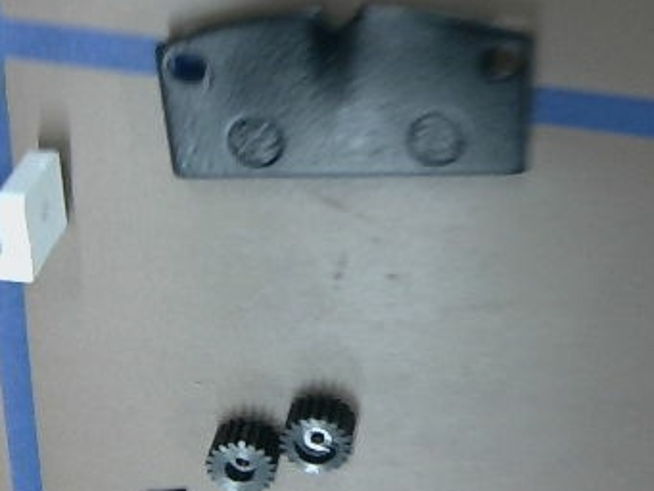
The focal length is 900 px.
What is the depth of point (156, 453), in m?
0.262
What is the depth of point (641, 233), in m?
0.216
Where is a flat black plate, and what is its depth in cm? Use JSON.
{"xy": [346, 89], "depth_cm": 19.3}
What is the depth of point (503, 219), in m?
0.215
